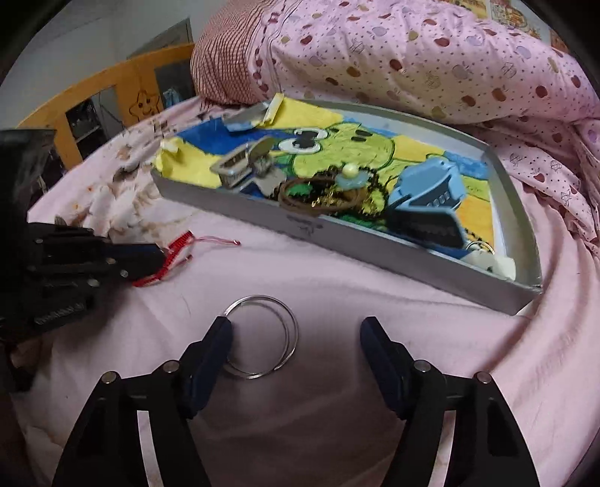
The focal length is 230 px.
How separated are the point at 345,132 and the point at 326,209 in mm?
204

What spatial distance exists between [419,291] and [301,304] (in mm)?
70

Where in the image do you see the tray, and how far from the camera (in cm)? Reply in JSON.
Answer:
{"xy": [375, 247], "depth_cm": 12.1}

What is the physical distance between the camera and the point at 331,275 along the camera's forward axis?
13.5 centimetres

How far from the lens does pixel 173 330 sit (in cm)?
11.9

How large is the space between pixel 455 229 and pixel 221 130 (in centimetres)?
29.0

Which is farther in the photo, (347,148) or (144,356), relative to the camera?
(347,148)

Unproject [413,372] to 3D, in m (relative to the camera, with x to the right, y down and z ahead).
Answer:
(0.043, 0.041, 0.069)

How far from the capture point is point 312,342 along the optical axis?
111mm

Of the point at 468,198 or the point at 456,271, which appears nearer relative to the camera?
the point at 456,271

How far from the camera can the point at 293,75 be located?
10.68 inches

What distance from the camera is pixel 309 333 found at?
0.376ft

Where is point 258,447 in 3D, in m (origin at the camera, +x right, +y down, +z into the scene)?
(-0.017, 0.085, 0.078)

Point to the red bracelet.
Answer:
(173, 259)

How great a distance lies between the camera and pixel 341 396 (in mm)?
93

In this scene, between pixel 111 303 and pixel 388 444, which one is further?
pixel 111 303

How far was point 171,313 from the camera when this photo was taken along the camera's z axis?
0.13 m

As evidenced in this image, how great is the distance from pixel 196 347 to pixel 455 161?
32.1 cm

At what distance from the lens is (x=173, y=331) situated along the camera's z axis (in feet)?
0.39
